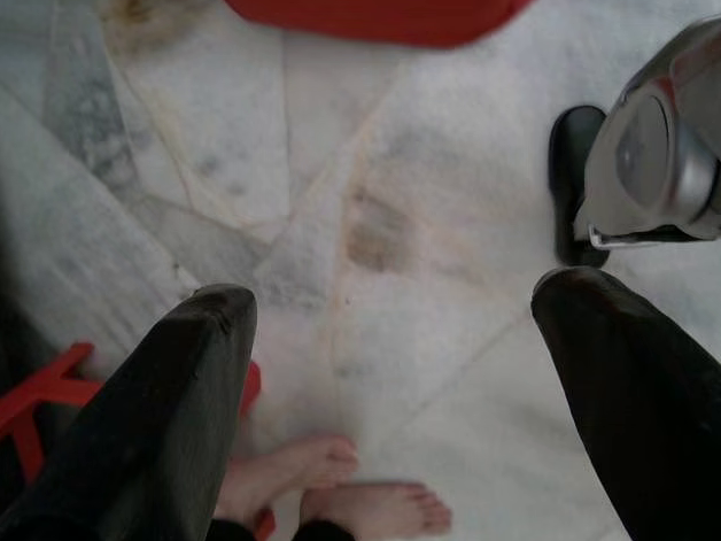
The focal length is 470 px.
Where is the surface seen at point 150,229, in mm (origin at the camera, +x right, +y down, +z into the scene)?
(-295, -58, 659)

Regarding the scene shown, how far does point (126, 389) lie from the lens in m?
0.062

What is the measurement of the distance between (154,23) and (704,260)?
2.387 ft

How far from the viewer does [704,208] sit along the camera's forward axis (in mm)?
221

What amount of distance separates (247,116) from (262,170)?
69 mm

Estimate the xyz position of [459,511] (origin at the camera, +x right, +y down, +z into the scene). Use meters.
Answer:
(0.147, 0.357, 0.687)

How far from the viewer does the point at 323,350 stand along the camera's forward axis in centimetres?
65.9

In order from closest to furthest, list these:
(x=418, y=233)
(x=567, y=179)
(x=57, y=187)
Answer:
(x=567, y=179) → (x=418, y=233) → (x=57, y=187)

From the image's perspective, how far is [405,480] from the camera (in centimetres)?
69.0

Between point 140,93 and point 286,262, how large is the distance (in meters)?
0.289

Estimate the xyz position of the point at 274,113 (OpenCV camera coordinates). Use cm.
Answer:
(-10.7, -19.7, 58.5)

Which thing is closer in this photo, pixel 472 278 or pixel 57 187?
pixel 472 278

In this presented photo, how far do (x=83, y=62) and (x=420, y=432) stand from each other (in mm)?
676

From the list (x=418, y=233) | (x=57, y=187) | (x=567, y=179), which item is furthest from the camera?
(x=57, y=187)

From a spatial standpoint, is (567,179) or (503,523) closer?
(567,179)

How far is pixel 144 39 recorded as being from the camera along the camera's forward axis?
23.17 inches

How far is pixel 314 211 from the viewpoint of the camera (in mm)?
610

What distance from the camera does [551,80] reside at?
51.9 centimetres

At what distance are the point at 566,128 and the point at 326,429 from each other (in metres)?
0.514

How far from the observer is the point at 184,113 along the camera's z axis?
0.605 metres

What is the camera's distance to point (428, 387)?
0.644 meters

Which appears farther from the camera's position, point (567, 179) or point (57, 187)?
point (57, 187)

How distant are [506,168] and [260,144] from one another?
30.9 cm
